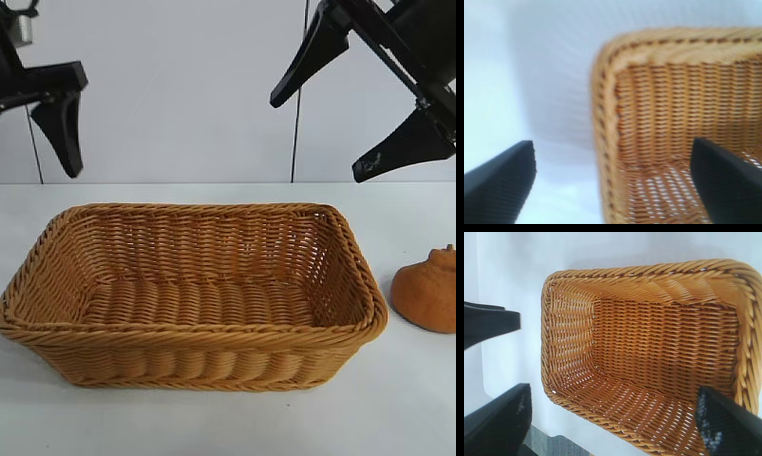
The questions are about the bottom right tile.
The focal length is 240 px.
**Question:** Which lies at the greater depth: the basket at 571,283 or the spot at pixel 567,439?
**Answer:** the spot at pixel 567,439

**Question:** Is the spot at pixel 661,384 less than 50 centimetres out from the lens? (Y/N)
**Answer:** Y

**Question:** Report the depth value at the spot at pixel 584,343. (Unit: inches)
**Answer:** Close to 15 inches.

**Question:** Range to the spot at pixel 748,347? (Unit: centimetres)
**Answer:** It's 17 centimetres away.

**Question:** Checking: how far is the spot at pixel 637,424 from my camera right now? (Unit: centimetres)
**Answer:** About 28 centimetres from the camera.

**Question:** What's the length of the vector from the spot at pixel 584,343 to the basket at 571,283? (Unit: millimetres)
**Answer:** 109 millimetres

